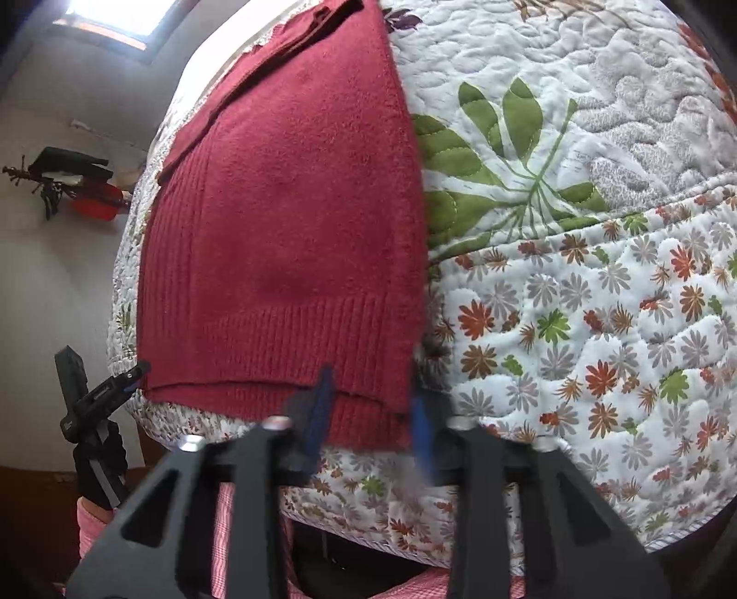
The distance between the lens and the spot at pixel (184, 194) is 288 millimeters.
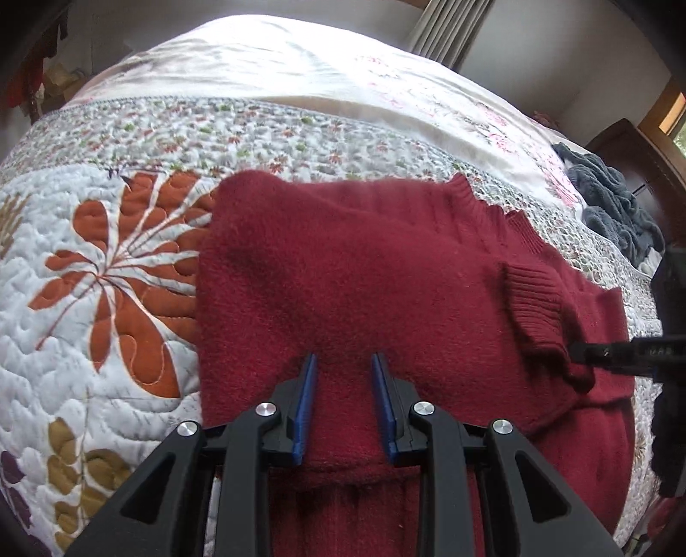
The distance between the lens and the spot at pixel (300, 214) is 144 millimeters.
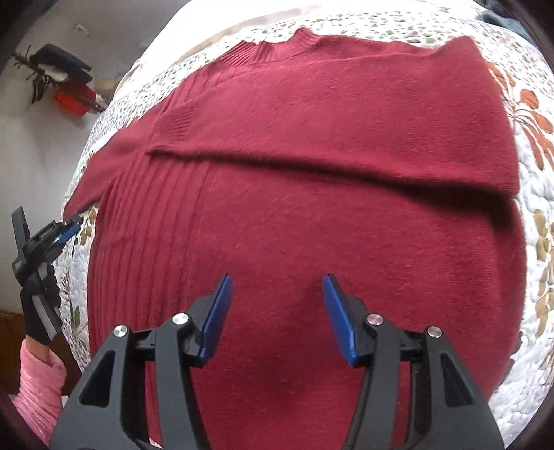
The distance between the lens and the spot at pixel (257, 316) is 135 millimeters.
